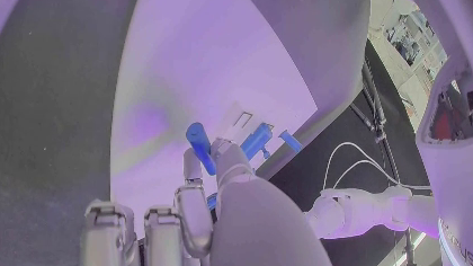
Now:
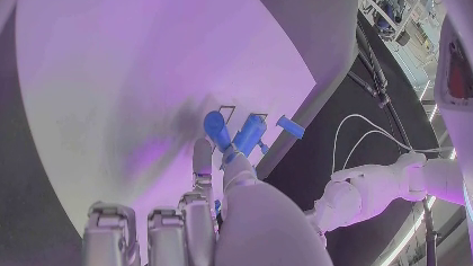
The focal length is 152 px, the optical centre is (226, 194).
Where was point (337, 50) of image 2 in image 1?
[340, 84]
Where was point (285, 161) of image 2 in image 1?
[280, 173]
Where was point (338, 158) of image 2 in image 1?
[330, 178]
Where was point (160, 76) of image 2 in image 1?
[213, 81]
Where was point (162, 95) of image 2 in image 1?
[210, 93]
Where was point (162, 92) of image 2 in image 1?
[210, 92]
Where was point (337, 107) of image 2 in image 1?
[335, 133]
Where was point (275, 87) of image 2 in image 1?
[283, 106]
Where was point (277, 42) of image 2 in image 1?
[290, 74]
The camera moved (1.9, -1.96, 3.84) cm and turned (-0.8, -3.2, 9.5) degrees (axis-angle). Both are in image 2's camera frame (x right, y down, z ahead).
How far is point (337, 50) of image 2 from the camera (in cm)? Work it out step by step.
Same point in image 1: (340, 84)
Lens distortion: too large to triangulate
Estimated depth: about 20.0 cm
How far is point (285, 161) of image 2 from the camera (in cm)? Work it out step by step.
Same point in image 1: (280, 173)
Lens distortion: too large to triangulate
Estimated depth: about 73.7 cm
